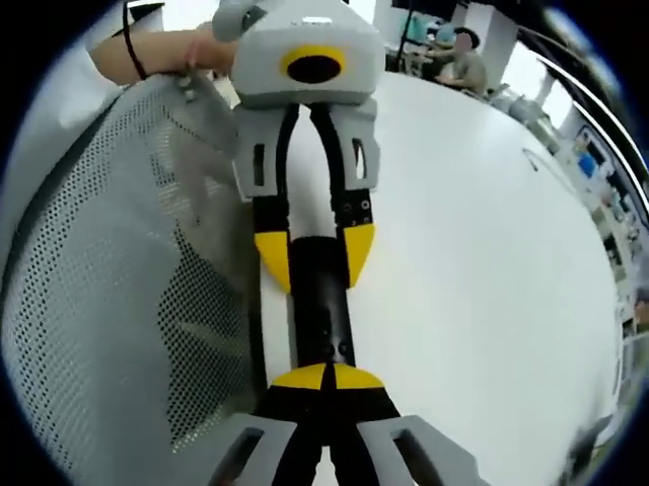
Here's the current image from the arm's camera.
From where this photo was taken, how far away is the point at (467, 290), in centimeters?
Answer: 16.5 centimeters
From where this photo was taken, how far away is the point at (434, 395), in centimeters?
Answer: 12.6 centimeters
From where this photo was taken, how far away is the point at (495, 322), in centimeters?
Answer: 15.1 centimeters
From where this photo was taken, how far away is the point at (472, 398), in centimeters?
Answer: 12.1 centimeters
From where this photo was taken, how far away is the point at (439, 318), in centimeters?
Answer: 15.3 centimeters
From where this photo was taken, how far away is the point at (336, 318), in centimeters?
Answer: 13.2 centimeters
